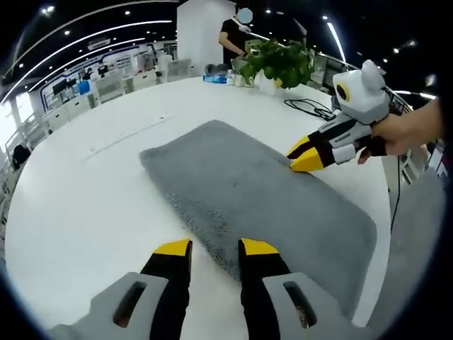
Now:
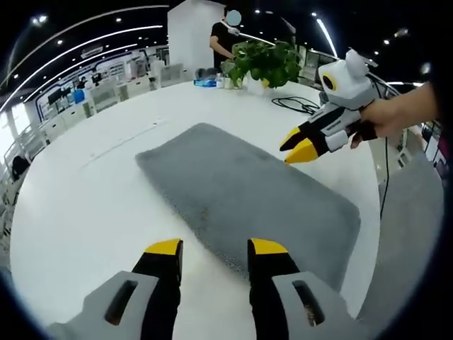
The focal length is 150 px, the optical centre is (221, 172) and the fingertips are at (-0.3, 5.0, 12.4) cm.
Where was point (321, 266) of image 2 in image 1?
[334, 281]
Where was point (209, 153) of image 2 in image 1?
[223, 155]
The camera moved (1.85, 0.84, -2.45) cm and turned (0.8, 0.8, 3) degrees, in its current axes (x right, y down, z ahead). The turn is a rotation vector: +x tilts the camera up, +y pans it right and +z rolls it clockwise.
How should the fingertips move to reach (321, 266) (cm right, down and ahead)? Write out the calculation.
Same point in image 1: (334, 281)
Lens distortion: too large to triangulate
Depth: about 11.7 cm
Right of the camera: about 11.6 cm
Down from the camera: about 10.9 cm
From the fingertips = (right, down, depth) - fingertips = (11.6, 10.9, 11.7) - (-0.3, 5.0, 12.4) = (11.9, 5.9, -0.7) cm
Between the fingers? no
